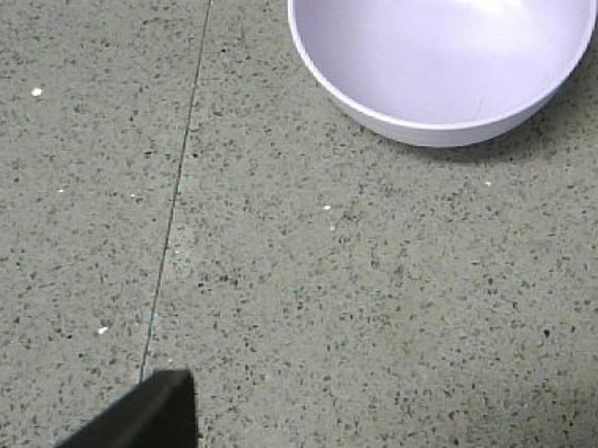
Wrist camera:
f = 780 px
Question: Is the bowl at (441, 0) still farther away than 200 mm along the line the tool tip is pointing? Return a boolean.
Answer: True

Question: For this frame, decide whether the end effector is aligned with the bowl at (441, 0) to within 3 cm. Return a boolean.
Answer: False

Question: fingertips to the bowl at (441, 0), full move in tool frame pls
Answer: Right 16 mm, up 40 mm, forward 304 mm

